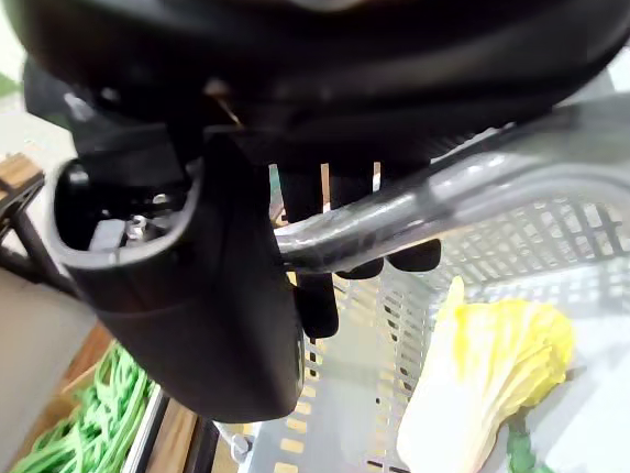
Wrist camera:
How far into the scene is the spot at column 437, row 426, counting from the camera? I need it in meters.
0.261 meters
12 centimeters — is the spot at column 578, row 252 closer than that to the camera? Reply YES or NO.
NO
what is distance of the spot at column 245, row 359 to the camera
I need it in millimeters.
70 millimeters
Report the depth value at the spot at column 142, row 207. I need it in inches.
2.4 inches
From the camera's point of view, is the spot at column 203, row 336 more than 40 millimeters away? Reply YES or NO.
YES
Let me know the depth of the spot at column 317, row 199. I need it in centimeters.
12.1 centimeters
